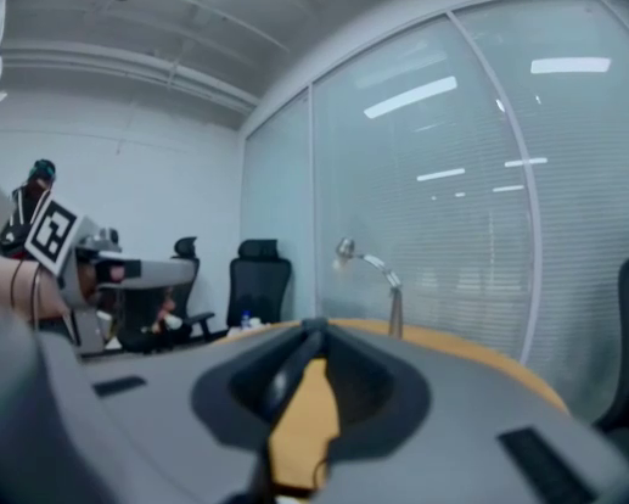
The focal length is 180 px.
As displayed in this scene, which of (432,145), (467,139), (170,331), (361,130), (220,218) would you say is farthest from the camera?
(220,218)

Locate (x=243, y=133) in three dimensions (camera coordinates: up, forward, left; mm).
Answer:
(1488, 1947, 897)

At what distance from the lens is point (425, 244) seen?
70.9cm

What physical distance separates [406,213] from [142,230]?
7.011 feet

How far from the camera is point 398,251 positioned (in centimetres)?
79.5

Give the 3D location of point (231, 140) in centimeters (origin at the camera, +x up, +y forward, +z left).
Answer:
(142.5, 198.8, 107.4)

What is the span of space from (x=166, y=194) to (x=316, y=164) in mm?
1580

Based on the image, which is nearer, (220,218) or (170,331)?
(170,331)

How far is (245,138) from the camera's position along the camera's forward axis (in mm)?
1890

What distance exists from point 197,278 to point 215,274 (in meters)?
0.193

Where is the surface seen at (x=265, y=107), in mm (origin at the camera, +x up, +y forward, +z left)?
(1566, 1615, 535)

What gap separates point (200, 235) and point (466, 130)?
2210 mm

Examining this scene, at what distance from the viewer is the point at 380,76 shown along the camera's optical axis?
2.480 feet

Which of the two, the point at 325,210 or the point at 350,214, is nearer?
the point at 350,214

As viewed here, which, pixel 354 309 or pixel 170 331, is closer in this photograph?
pixel 354 309

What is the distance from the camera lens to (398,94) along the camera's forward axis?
709mm

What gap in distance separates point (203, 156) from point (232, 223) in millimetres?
878

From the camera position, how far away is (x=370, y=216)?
2.904ft

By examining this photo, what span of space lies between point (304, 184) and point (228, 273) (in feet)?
4.304

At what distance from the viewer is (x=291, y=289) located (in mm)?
1350

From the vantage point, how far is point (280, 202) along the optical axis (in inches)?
55.43

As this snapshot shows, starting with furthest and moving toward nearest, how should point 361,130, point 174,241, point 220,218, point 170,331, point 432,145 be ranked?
1. point 220,218
2. point 174,241
3. point 170,331
4. point 361,130
5. point 432,145

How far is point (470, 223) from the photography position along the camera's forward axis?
0.578m
